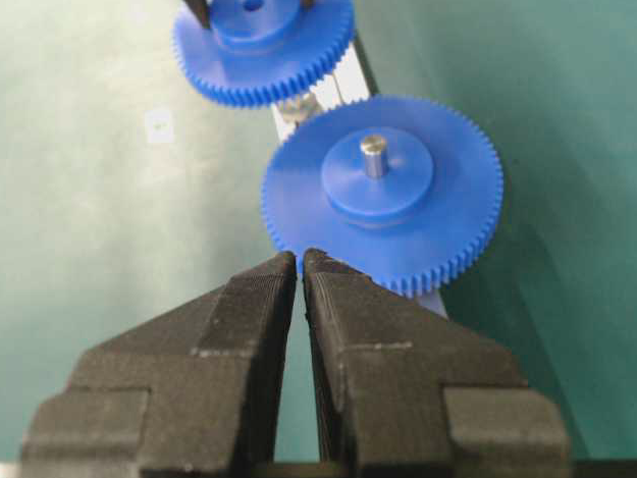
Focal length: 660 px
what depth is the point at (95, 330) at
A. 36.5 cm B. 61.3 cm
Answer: A.
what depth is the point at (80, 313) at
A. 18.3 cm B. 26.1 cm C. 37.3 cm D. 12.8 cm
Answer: C.
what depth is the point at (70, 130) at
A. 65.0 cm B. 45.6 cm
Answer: B.
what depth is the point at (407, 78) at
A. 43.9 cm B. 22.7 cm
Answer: A.
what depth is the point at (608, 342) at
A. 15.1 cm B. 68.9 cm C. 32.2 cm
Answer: C.
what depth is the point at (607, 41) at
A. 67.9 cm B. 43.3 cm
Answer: B.
